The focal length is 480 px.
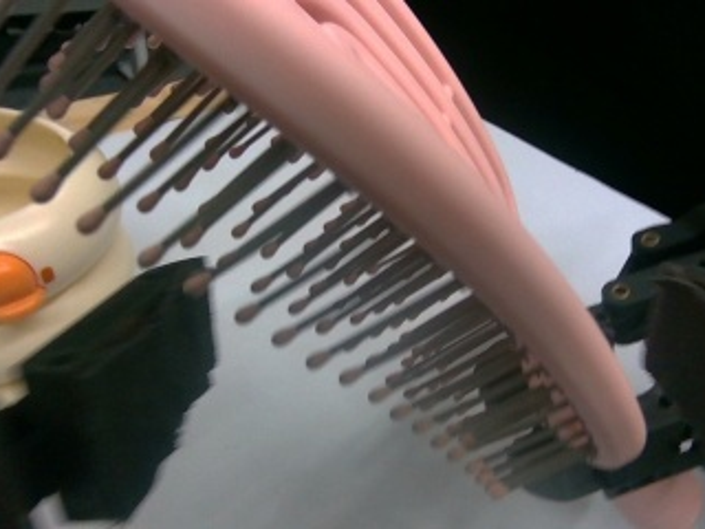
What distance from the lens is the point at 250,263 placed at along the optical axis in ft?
0.960

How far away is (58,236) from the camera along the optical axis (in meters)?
0.160

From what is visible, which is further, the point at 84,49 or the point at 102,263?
the point at 102,263

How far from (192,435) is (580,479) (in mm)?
160

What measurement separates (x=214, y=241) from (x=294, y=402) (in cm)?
12.1

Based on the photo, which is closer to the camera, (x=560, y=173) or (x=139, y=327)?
(x=139, y=327)

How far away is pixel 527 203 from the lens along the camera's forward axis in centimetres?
39.2

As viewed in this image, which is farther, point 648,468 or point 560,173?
point 560,173

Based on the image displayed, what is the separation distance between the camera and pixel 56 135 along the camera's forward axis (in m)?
0.192

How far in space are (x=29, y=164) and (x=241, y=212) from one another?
13.3 centimetres

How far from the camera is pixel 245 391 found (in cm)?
23.1

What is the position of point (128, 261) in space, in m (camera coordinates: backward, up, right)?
(-0.210, 0.001, -0.095)

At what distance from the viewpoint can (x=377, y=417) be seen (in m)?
0.230

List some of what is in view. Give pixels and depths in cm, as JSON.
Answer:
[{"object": "orange button", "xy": [3, 283], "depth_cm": 14.8}]

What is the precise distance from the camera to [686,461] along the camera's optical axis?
107mm

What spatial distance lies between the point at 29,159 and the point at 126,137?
17.2 cm

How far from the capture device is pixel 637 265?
5.45 inches

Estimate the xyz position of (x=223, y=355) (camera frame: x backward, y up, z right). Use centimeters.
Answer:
(-24.3, -4.6, -6.4)
